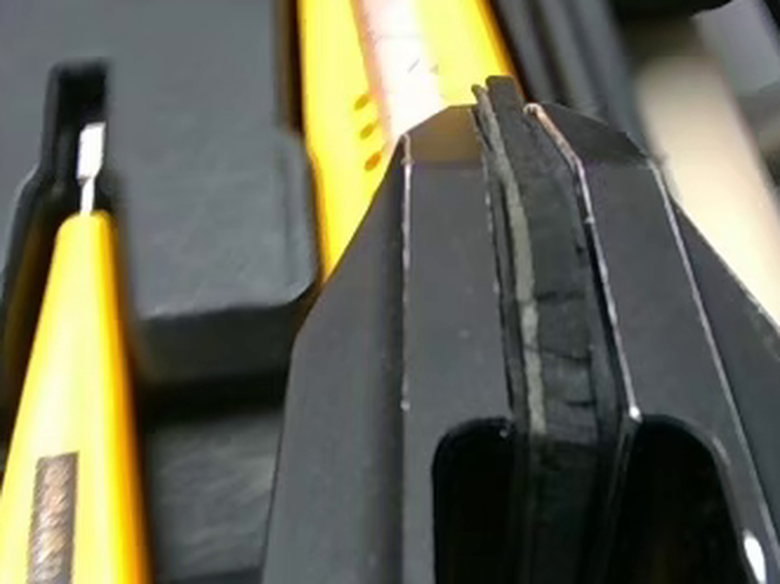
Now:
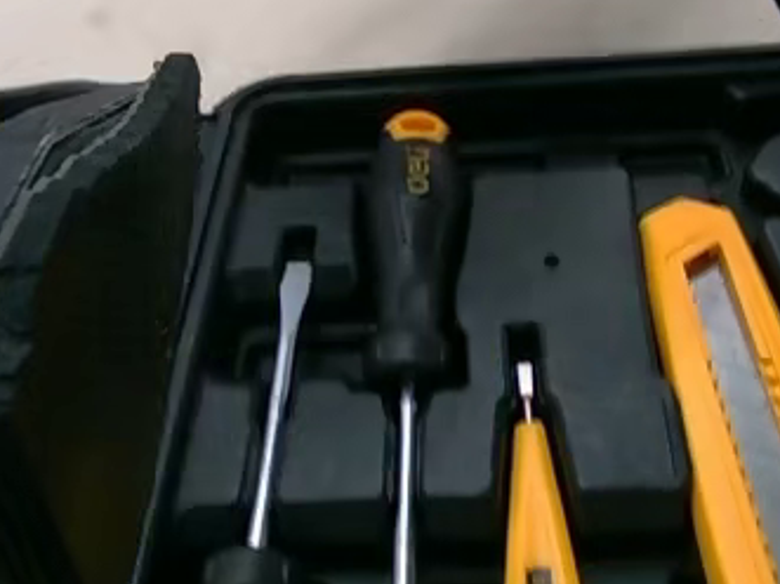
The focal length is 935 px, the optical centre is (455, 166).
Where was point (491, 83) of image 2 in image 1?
out of view
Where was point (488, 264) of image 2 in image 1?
out of view
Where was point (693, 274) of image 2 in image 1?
out of view
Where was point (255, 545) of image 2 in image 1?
out of view
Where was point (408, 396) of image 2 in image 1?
out of view
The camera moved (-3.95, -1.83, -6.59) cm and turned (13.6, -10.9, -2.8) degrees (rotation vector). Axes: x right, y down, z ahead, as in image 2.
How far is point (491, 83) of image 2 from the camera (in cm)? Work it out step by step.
In image 1: out of view, so can't triangulate
Estimated depth ≈ 25.2 cm
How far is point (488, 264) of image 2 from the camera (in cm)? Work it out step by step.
In image 1: out of view, so can't triangulate
Estimated depth ≈ 21.2 cm
